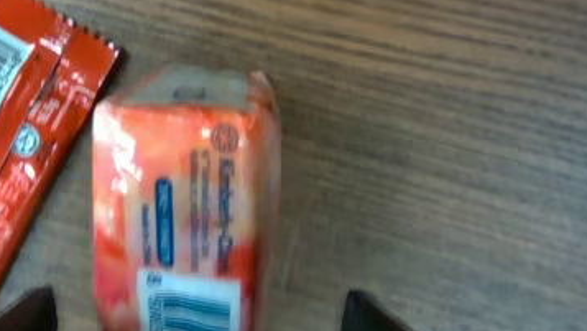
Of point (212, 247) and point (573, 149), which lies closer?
point (212, 247)

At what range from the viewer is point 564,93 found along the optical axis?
0.423ft

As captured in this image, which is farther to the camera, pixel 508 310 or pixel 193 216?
pixel 508 310

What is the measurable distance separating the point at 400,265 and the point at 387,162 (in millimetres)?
26

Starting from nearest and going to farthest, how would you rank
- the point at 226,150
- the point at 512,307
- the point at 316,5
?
the point at 226,150 < the point at 316,5 < the point at 512,307

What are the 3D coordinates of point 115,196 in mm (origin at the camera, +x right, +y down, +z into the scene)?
(-27, 5, 77)

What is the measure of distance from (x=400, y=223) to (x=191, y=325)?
6.7cm

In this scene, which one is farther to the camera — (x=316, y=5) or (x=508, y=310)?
(x=508, y=310)

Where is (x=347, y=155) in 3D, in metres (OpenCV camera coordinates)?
(0.012, -0.003, 0.131)

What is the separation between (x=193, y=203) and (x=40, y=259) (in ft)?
0.26

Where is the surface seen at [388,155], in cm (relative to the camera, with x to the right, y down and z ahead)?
(2.1, -0.3, 13.1)

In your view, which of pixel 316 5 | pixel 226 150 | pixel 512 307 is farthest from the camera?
pixel 512 307

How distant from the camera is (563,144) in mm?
132

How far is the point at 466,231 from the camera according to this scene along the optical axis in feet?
0.45

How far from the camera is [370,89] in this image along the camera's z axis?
0.415ft

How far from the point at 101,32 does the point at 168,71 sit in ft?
0.08

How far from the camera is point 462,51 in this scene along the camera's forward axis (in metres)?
0.12

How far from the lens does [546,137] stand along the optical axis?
0.13 meters

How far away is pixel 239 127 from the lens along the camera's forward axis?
0.247 ft

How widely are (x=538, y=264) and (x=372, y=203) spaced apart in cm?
4.1

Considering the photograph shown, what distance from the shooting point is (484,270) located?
0.460 feet

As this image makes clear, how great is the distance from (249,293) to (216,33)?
0.06 metres

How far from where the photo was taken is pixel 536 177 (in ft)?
0.44
